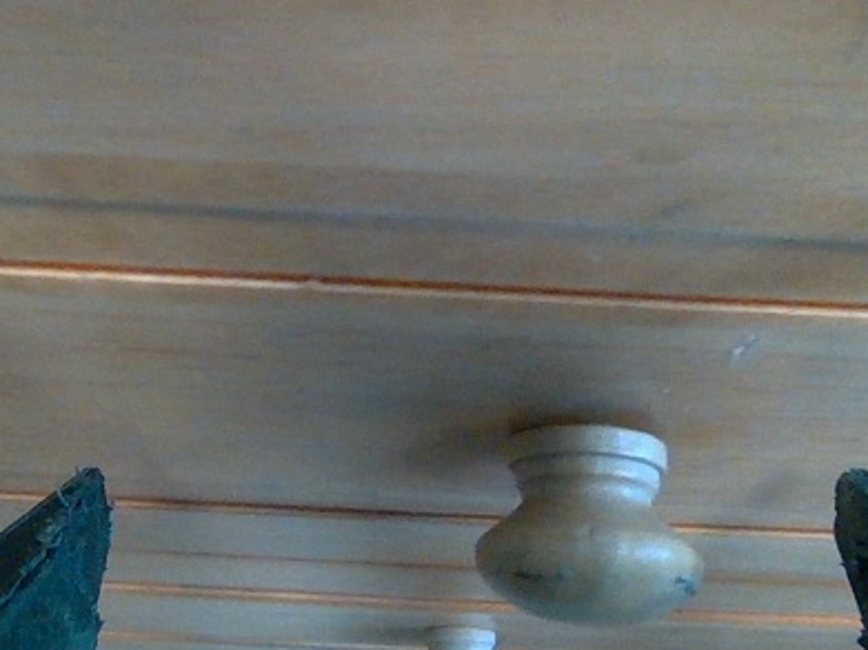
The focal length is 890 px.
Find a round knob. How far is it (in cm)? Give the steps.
Position in the image: (584, 524)
Edge pixels: (589, 424), (589, 624)
Span in pixels = 624 - 424 = 200 px
Physical span ≈ 2.2 cm
Distance from the camera = focal length * physical span / span in pixels = 890 * 2.2 / 200 = 9.8 cm
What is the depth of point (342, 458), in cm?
11.6
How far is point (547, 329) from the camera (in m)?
0.08
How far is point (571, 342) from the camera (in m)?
0.08
